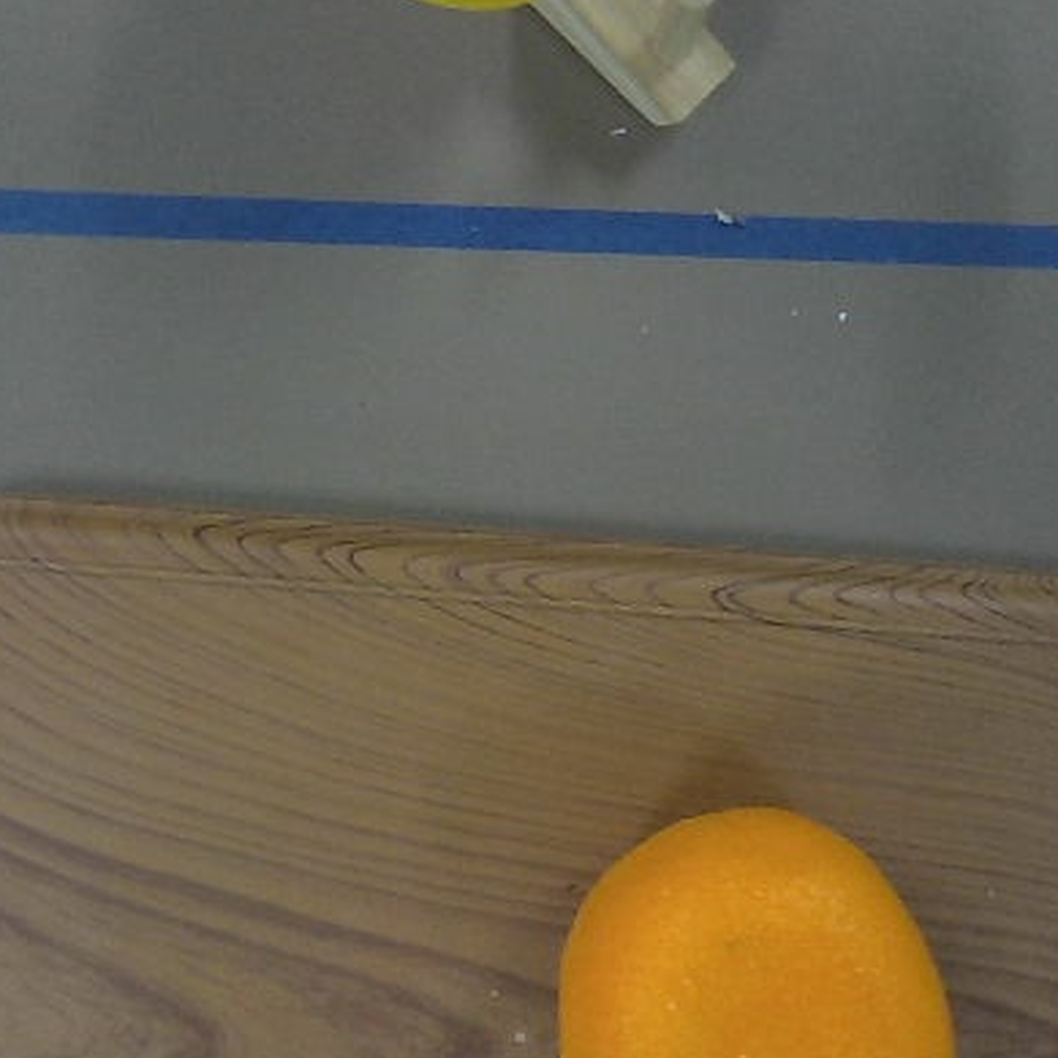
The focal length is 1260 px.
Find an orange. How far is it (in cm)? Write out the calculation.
Location: (757, 956)
Opposite edges: (567, 941), (926, 941)
Size in the image = 926 - 567 = 359 px
Physical size ≈ 7.0 cm
Distance = focal length · physical size / size in the image = 1260 · 7.0 / 359 = 24.6 cm
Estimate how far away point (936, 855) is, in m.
0.28
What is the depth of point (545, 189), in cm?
29.3
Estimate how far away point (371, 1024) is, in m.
0.28
